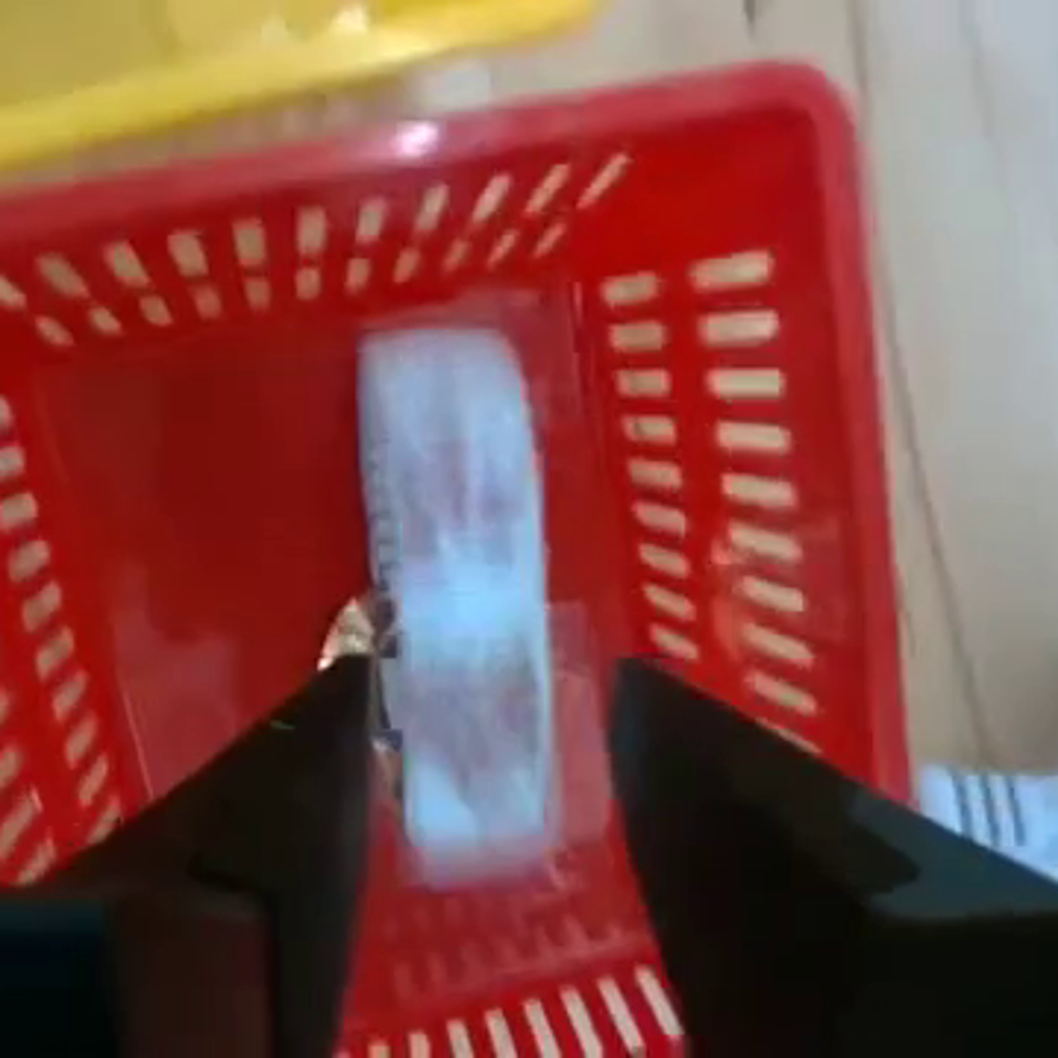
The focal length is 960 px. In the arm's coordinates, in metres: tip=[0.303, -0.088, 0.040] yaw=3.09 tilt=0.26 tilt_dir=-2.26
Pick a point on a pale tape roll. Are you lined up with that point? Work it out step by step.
Pale tape roll: pixel (462, 636)
Spot straight below the gripper: (470, 660)
Offset right in the image ≈ -0.001 m
Offset up in the image ≈ 0.003 m
Image right, in the arm's axes = (cos(yaw), sin(yaw)) = (cos(3.09), sin(3.09)) = (-0.999, 0.052)
Image up, in the arm's axes = (-sin(yaw), cos(yaw)) = (-0.052, -0.999)
Move = offset right * image right + offset up * image up = -0.001 * (-0.999, 0.052) + 0.003 * (-0.052, -0.999) = (0.001, -0.003) m
Target = tip + move = (0.303, -0.088) + (0.001, -0.003) = (0.304, -0.091) m
Distance to move = sqrt(0.001^2 + (-0.003)^2) = 0.003 m
Lined up (within 0.02 m)? 0.003 < 0.02, so yes
